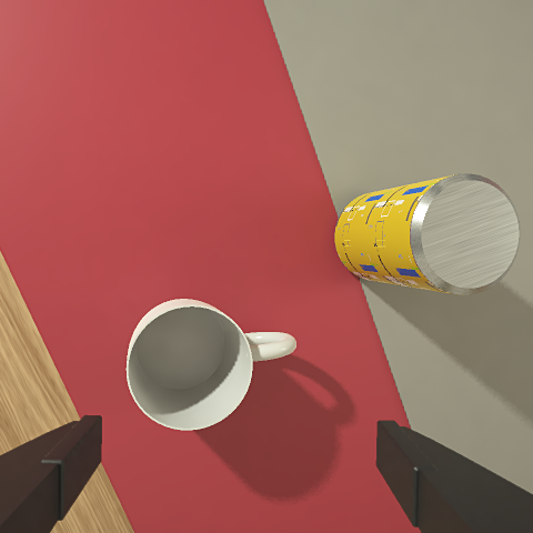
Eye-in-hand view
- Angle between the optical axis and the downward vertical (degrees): 14
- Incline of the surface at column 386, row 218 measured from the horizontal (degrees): 90
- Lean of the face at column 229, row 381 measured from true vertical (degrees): 3
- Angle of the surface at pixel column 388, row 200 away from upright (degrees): 0
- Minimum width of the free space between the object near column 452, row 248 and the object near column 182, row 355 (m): 0.067
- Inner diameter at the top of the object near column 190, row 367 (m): 0.071
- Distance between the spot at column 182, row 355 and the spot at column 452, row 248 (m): 0.196
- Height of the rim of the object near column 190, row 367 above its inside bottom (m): 0.071
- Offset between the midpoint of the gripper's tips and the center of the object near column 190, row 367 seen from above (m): 0.018
